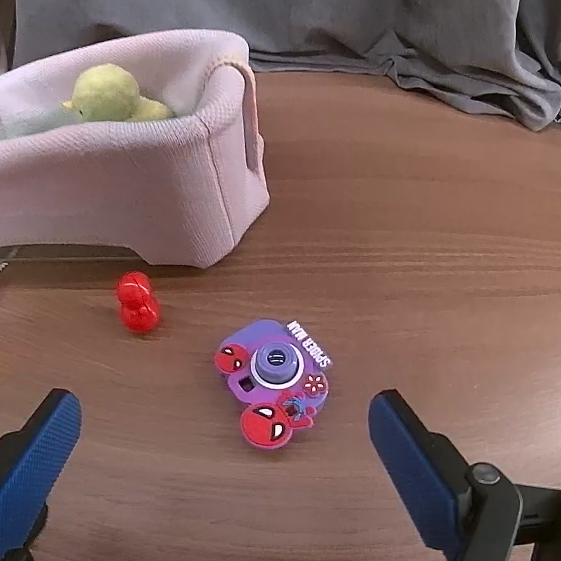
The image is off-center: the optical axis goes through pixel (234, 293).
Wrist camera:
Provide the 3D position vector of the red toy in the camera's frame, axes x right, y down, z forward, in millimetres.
(-46, 14, 202)
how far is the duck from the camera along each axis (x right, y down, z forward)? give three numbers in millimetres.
(-73, -117, 218)
